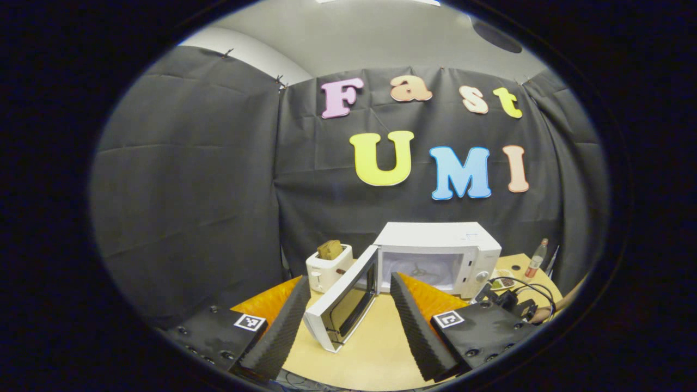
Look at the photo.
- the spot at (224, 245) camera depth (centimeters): 66.5
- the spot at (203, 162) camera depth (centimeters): 59.1
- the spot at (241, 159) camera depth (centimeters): 79.0
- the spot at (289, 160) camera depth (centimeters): 101.6
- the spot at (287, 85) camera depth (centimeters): 109.2
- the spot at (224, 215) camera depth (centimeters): 69.4
